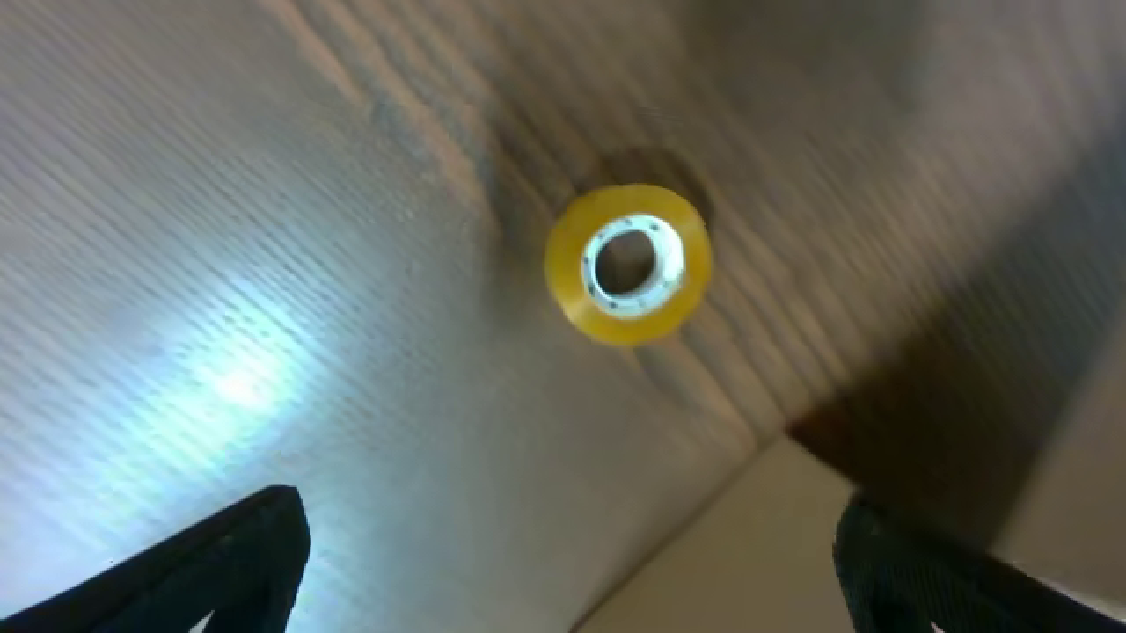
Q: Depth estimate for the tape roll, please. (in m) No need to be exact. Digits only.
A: 0.20
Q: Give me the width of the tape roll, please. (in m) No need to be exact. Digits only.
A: 0.06
